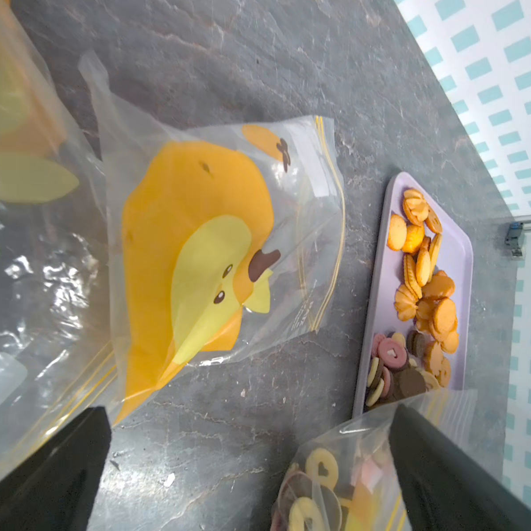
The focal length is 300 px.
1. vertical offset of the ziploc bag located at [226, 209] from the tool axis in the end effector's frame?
5.0 cm up.
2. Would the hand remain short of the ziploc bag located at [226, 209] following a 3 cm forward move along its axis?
Yep.
